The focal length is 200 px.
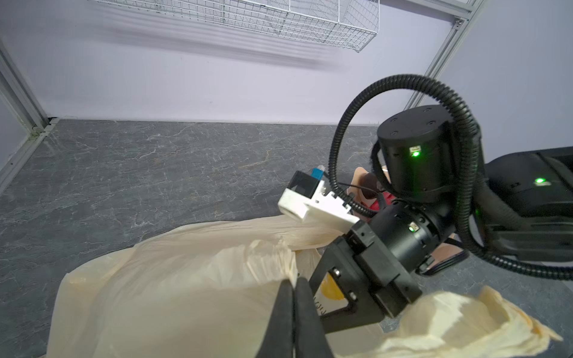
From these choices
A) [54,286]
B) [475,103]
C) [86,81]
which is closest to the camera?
[54,286]

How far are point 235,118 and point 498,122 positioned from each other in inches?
31.80

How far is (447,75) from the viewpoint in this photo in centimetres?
72.0

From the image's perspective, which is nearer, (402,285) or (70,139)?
(402,285)

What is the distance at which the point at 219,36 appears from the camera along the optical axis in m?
0.510

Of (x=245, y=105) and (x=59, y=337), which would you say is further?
(x=245, y=105)

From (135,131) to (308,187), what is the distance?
0.525m

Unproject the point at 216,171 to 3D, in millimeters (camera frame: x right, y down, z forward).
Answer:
(-168, -16, 488)

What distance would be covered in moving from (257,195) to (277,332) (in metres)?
0.404

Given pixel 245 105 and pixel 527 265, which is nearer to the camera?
pixel 527 265

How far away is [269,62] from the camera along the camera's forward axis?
58.5cm

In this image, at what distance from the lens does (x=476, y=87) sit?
64.3cm

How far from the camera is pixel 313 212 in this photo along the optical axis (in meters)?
0.216

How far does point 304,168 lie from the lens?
55.9cm

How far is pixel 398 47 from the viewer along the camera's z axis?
0.671 metres

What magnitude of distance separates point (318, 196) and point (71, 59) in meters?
0.631

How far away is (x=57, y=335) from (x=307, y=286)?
326mm

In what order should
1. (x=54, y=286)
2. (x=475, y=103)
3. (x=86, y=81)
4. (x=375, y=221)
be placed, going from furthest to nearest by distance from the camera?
(x=475, y=103)
(x=86, y=81)
(x=54, y=286)
(x=375, y=221)

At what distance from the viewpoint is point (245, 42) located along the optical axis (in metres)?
0.536

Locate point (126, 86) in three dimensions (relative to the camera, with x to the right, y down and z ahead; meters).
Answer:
(-0.408, -0.221, 0.519)

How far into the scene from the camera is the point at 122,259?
295mm

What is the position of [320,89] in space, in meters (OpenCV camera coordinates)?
(0.116, -0.285, 0.687)

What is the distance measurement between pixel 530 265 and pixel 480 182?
70 millimetres
